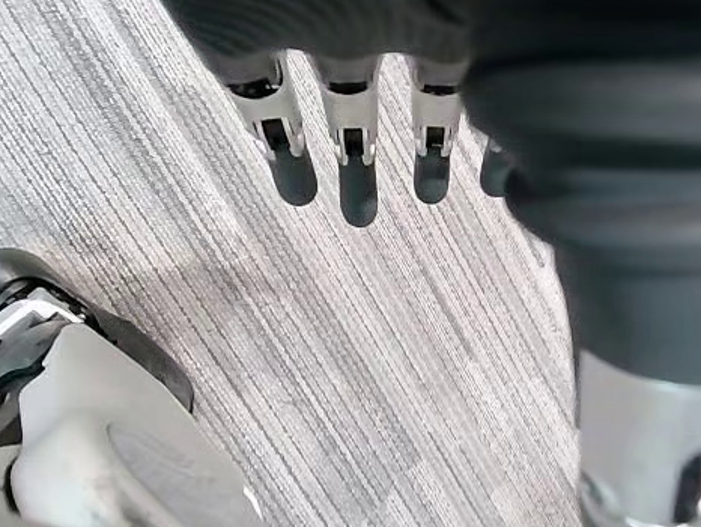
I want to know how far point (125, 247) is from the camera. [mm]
Approximately 416mm
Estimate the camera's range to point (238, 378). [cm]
Approximately 43.1cm
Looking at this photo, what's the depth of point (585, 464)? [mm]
Approximately 66mm
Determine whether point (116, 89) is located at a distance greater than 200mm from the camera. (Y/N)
Y
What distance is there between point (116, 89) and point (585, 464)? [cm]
Approximately 46.9cm
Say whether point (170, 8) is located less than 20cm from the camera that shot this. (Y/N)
Y
